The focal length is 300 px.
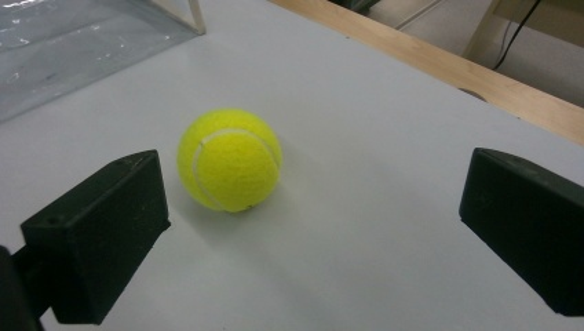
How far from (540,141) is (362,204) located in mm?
188

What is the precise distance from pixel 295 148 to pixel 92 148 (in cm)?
16.5

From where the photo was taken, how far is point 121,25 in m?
0.356

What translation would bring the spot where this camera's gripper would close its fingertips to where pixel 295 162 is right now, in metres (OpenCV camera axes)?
(-0.006, -0.009, 0.131)

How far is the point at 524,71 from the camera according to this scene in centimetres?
145.4

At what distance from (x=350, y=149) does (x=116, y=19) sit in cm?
32.9

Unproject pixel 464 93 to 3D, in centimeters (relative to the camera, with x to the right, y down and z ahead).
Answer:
(18.0, -7.5, 31.0)

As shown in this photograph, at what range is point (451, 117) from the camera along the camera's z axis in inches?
11.23

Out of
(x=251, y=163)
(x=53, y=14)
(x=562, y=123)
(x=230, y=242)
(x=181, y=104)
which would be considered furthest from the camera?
(x=53, y=14)

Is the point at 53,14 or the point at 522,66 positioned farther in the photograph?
the point at 522,66

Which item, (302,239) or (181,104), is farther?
(181,104)

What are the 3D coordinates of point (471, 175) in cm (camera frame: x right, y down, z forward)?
(5.2, 0.3, 8.6)

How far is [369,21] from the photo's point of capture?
0.437 metres

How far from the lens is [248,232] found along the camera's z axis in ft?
0.670

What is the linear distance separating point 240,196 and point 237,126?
4.1cm

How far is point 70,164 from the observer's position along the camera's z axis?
0.758 feet

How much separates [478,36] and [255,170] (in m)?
1.553

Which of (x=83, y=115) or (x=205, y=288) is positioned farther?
(x=83, y=115)

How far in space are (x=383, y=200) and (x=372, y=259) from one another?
48 millimetres

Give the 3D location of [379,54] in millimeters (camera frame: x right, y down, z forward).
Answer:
(102, -128, 345)

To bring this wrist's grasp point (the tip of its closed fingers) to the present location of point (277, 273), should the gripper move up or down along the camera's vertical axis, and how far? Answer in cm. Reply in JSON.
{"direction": "down", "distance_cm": 6.2}

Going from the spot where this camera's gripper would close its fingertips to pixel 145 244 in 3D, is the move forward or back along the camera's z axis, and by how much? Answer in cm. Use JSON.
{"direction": "back", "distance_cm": 3.4}

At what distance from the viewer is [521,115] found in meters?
0.324

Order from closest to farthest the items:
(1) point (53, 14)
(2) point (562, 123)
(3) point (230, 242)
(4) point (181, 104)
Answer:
(3) point (230, 242), (4) point (181, 104), (2) point (562, 123), (1) point (53, 14)

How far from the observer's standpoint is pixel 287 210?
0.711ft

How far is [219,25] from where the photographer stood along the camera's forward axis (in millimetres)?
365

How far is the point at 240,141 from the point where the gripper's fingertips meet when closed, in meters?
0.072
